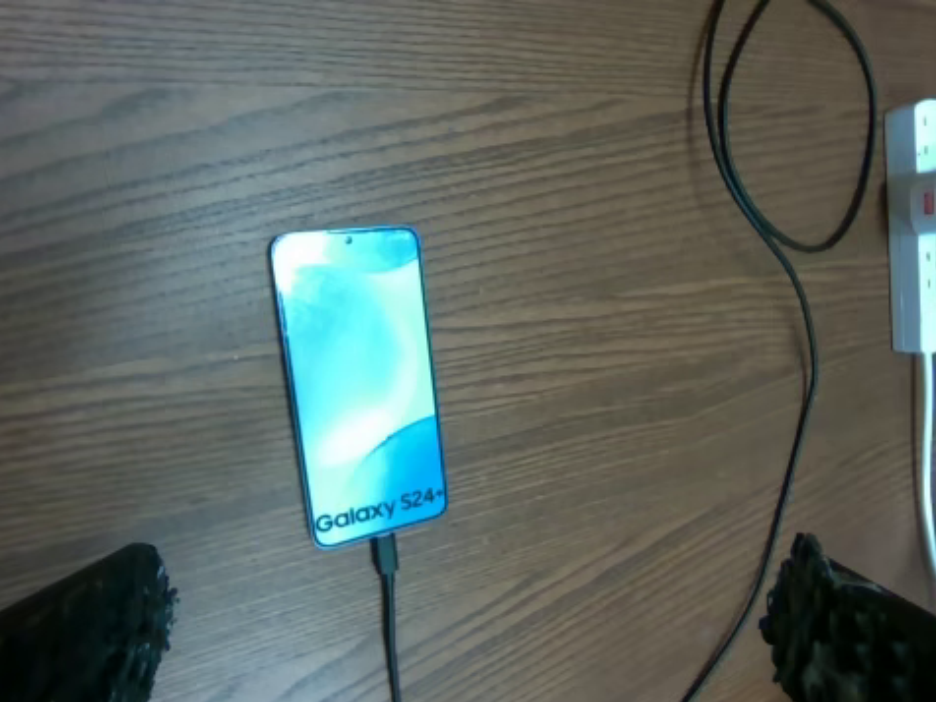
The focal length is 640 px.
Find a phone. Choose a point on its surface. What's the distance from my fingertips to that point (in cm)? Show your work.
Where the fingertips would meet: at (474, 581), depth ~ 9.5 cm
Phone: at (347, 272), depth ~ 31.6 cm
Ahead = object depth - fingertip depth = 31.6 - 9.5 = 22.1 cm
Right of the fingertips ~ -6.5 cm
Down from the fingertips ~ -7.5 cm
Straight-line distance = sqrt(ahead**2 + right**2 + down**2) = sqrt(22.1**2 + (-6.5)**2 + (-7.5)**2) = 24.2 cm
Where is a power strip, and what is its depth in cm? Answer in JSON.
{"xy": [923, 292], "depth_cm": 52.5}
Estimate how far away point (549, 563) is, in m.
0.399
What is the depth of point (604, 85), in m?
0.390
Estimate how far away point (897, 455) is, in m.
0.571
